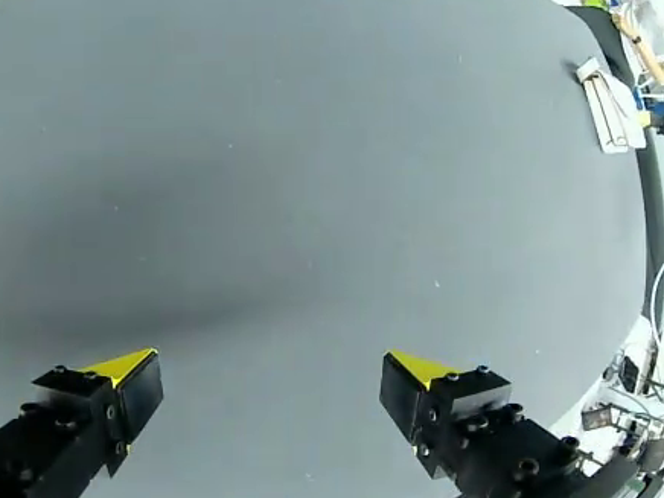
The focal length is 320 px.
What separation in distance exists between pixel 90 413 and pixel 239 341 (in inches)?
6.28

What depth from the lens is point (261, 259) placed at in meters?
0.214

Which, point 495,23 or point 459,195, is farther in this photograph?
point 495,23

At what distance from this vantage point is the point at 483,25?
11.39 inches

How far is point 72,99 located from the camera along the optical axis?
164 millimetres

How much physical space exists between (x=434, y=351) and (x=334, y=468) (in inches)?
5.31

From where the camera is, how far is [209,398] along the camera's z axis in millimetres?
204

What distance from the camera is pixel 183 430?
19.8cm

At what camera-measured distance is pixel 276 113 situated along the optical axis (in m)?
0.214

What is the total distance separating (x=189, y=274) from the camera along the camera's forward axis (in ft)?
0.652

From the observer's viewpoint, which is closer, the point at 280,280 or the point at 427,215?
the point at 280,280

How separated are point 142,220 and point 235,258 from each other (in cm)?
6.9

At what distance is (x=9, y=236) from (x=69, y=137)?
92mm

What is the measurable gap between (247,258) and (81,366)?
6.03 inches

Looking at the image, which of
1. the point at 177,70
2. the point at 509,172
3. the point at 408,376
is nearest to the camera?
the point at 408,376

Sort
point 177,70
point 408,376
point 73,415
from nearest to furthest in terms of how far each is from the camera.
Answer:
point 73,415
point 408,376
point 177,70

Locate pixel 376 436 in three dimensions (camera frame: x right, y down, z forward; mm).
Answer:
(46, 163, 249)

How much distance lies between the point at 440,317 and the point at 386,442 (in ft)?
0.399

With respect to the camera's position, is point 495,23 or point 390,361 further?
point 495,23

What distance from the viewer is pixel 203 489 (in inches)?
7.97

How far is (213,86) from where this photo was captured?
200 mm

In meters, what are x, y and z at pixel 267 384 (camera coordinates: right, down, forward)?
(-0.044, 0.099, 0.217)

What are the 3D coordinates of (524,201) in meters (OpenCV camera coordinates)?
(0.208, -0.048, 0.297)
